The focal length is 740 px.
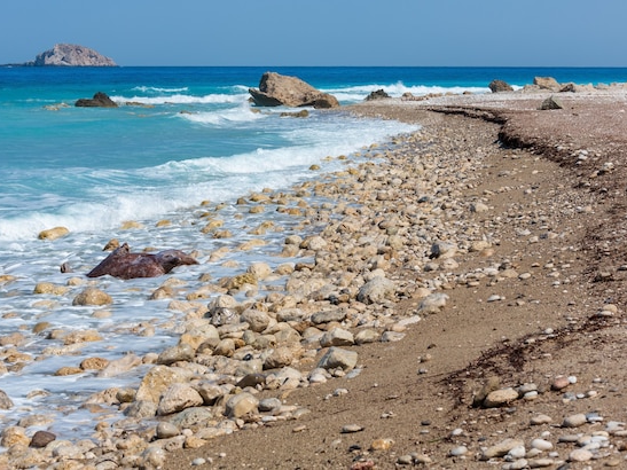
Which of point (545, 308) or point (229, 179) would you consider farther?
point (229, 179)

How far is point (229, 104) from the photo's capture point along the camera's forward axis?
1778 inches

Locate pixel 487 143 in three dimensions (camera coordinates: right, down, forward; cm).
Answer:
(391, -204, 1645)

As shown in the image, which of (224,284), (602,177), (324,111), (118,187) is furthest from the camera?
(324,111)

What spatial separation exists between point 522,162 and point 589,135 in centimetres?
175

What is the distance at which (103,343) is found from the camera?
6131mm

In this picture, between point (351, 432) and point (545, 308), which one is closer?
point (351, 432)

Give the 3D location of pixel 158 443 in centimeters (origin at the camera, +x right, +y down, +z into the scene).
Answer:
(-87, 118, 418)

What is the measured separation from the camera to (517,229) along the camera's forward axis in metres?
8.24

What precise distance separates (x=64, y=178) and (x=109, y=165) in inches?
87.0

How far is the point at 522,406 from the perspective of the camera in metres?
3.63

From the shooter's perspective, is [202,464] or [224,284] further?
[224,284]

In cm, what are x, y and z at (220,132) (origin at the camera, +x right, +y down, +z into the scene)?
(-327, -361, 2603)

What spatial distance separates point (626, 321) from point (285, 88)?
36.6 m

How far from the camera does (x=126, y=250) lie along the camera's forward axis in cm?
859

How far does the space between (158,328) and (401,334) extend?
217 centimetres

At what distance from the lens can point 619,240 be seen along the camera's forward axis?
6727mm

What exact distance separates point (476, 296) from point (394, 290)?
0.80 meters

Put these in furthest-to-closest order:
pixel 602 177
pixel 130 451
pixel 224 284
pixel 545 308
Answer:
1. pixel 602 177
2. pixel 224 284
3. pixel 545 308
4. pixel 130 451

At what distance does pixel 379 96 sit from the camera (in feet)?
141

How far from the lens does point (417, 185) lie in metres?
12.6

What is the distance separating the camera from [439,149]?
1733 cm

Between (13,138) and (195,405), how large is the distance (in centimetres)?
2090
